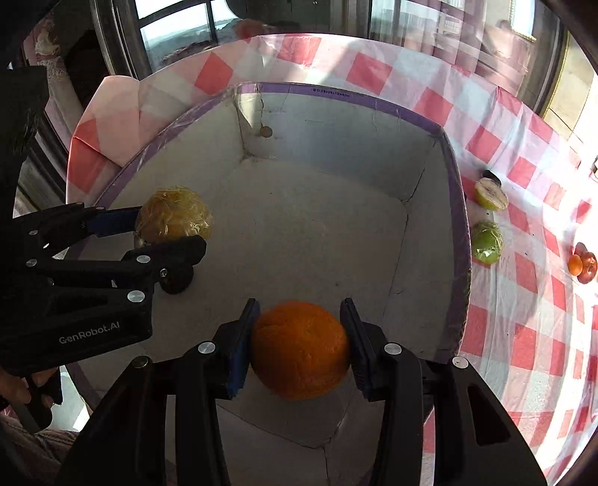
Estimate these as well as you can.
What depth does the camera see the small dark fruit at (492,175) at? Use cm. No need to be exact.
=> approximately 27 centimetres
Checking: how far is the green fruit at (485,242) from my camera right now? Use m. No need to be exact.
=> approximately 0.21 metres
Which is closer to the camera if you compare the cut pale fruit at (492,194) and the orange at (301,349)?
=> the orange
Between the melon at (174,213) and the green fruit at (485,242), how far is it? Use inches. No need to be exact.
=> approximately 12 inches
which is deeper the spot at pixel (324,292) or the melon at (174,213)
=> the spot at pixel (324,292)
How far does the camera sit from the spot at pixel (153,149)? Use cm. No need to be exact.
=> approximately 17 centimetres
